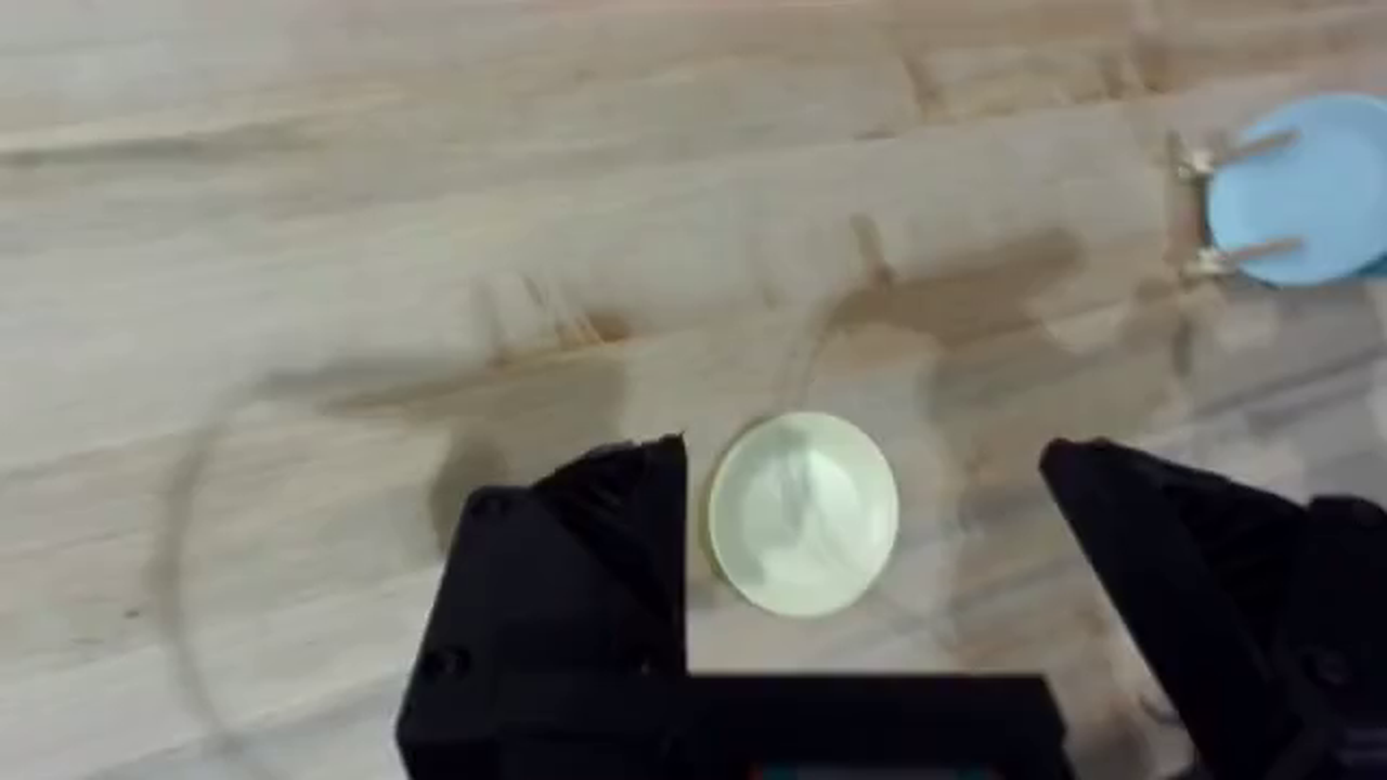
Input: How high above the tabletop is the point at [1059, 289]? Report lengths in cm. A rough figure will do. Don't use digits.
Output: zero centimetres
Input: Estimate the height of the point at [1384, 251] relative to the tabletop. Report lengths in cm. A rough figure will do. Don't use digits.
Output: eight centimetres
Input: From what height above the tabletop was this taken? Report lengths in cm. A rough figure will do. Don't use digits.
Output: forty-one centimetres
